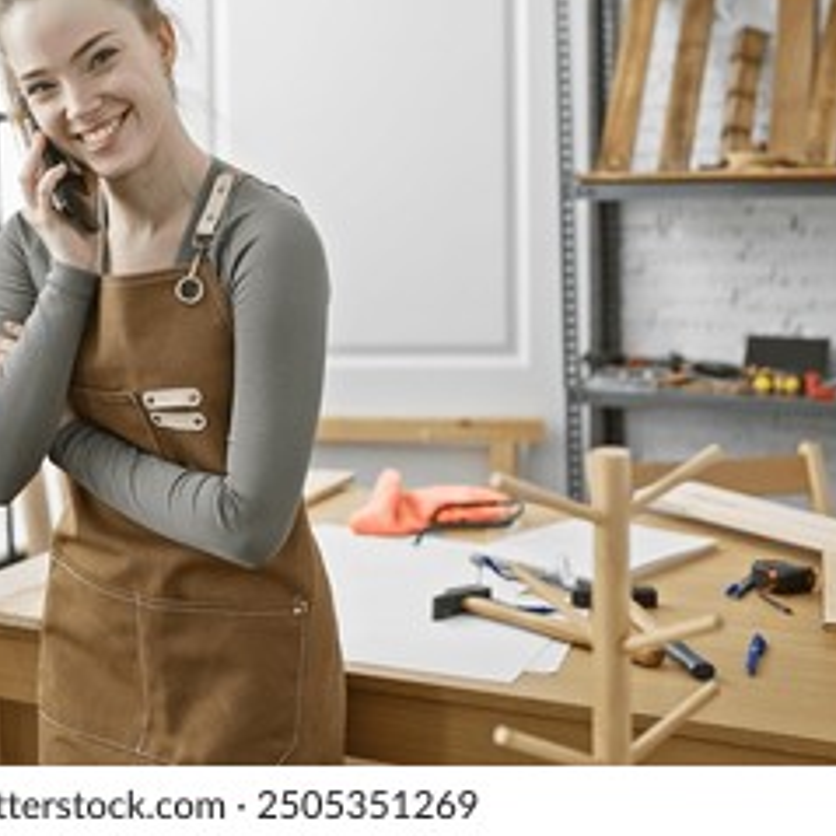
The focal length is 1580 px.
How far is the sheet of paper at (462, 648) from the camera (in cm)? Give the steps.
Edges: (338, 617), (566, 648)
True span across the line of sight ≈ 25.8 cm
Span in the image = √((566 − 338)² + (648 − 617)²) = 230 px
Depth = focal length × true span / span in the image = 1580 × 25.8 / 230 = 177.2 cm
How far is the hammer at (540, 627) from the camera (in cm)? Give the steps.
Edges: (433, 597), (664, 647)
True span across the line of sight ≈ 26.2 cm
Span in the image = √((664 − 433)² + (647 − 597)²) = 236 px
Depth = focal length × true span / span in the image = 1580 × 26.2 / 236 = 175.4 cm
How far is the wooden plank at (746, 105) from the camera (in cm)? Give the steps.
Edges: (751, 26), (737, 167)
True span across the line of sight ≈ 31.4 cm
Span in the image = √((751 − 737)² + (167 − 26)²) = 142 px
Depth = focal length × true span / span in the image = 1580 × 31.4 / 142 = 349.4 cm
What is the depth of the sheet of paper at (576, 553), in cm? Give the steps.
Edges: (477, 549), (712, 549)
True span across the line of sight ≈ 30.5 cm
Span in the image = 712 − 477 = 235 px
Depth = focal length × true span / span in the image = 1580 × 30.5 / 235 = 205.1 cm
